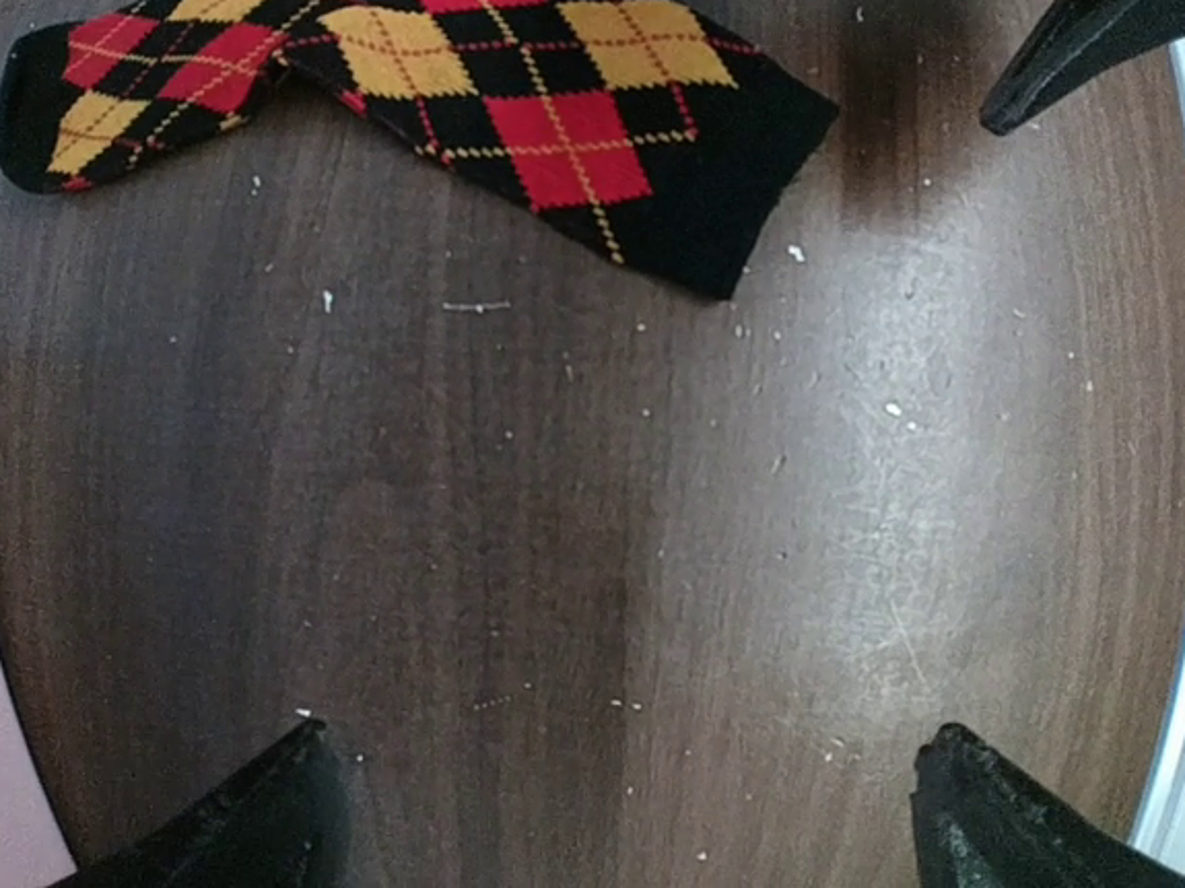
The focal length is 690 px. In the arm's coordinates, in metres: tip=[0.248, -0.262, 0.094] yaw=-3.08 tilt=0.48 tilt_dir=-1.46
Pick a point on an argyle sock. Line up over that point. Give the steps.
Argyle sock: at (567, 89)
Where the gripper would land: (639, 630)
Offset right in the image ≈ -0.020 m
Offset up in the image ≈ 0.148 m
Image right, in the arm's axes = (cos(yaw), sin(yaw)) = (cos(-3.08), sin(-3.08)) = (-0.998, -0.062)
Image up, in the arm's axes = (-sin(yaw), cos(yaw)) = (0.062, -0.998)
Move = offset right × image right + offset up × image up = -0.020 × (-0.998, -0.062) + 0.148 × (0.062, -0.998) = (0.029, -0.146) m
Goal = tip + move = (0.248, -0.262) + (0.029, -0.146) = (0.277, -0.408) m
Distance to move = √(0.029² + (-0.146)²) = 0.149 m
Lined up before moving (within 0.02 m)? 0.149 ≥ 0.02, so no
